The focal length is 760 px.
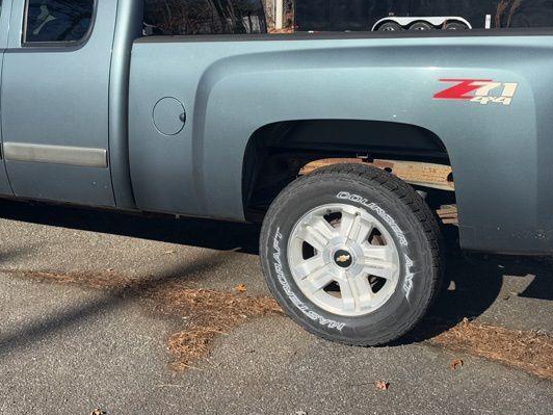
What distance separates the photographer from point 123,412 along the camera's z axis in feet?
10.0

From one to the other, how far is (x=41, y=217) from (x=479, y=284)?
3.08m

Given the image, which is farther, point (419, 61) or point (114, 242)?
point (114, 242)

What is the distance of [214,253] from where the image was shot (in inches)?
193

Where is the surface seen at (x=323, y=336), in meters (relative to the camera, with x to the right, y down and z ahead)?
(0.21, 0.60, 3.67)

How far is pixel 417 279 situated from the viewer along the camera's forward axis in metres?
3.46

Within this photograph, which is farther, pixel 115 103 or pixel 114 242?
pixel 114 242

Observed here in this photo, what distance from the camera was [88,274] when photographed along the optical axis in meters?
4.46

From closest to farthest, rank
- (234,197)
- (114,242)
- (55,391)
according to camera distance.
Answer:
(55,391) < (234,197) < (114,242)

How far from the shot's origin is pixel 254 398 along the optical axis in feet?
10.5

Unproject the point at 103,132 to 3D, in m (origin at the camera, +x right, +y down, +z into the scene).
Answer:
(-0.91, -0.39, 3.89)

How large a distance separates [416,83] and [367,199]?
558mm

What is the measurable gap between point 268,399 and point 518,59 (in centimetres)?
172

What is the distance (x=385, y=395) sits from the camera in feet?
10.7

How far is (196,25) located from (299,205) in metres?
1.40

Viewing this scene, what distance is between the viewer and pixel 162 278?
4.43m

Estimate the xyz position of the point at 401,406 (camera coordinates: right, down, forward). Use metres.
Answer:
(0.49, 0.78, 3.19)

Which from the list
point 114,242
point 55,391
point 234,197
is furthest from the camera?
point 114,242

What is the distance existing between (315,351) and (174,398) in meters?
0.76

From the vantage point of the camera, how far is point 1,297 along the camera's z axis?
4.08 meters

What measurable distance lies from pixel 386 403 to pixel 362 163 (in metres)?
1.11

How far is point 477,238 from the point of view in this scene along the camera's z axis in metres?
3.45

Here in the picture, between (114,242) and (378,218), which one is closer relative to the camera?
(378,218)
